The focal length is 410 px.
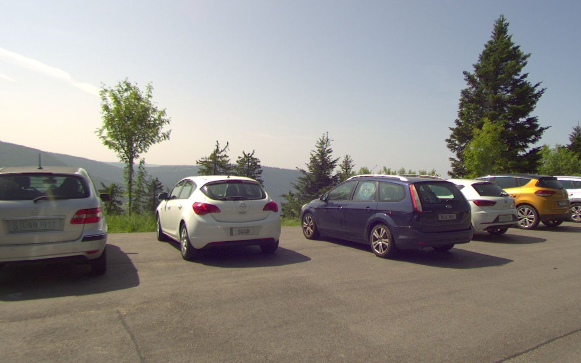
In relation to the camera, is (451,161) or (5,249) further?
(451,161)

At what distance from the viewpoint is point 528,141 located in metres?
25.4

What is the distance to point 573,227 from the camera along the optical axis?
39.6ft

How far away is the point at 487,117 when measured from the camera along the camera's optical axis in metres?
24.1

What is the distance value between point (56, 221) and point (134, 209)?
7.96m

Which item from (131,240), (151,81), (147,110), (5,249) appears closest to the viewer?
(5,249)

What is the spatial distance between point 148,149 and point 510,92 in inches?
926

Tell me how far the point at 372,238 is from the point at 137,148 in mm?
8764

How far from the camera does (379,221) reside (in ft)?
26.0

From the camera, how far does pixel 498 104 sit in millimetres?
25267

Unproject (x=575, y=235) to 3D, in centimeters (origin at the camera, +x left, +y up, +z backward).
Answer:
(-730, -133, -1035)

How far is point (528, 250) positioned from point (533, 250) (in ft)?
0.56

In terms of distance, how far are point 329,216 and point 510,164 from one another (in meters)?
18.6

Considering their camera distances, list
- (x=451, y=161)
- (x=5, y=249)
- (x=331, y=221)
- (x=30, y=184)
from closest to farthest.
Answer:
1. (x=5, y=249)
2. (x=30, y=184)
3. (x=331, y=221)
4. (x=451, y=161)

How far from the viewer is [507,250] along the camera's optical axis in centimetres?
832

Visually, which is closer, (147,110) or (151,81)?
(147,110)

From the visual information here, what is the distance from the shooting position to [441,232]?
712 centimetres

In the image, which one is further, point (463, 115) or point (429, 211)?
point (463, 115)

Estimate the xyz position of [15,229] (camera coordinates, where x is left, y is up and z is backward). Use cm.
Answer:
(359, -60, -549)

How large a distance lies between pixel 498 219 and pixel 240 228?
6.20 m

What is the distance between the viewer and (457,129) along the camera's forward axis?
2576 cm

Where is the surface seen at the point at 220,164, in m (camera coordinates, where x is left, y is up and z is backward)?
(12.15, 2.82, -71.83)

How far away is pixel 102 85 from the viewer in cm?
1294
